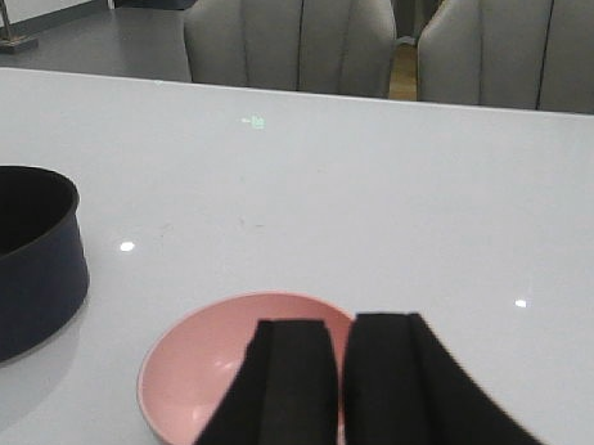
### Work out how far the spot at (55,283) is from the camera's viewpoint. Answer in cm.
About 47.1 cm.

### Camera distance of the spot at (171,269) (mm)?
The camera is 559 mm from the spot at (171,269).

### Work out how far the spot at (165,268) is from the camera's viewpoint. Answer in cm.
Roughly 56.2 cm.

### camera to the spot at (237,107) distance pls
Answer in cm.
Roughly 92.4 cm from the viewpoint.

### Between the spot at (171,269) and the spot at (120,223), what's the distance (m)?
They're about 0.108 m apart.

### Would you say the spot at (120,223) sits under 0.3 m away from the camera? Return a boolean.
false

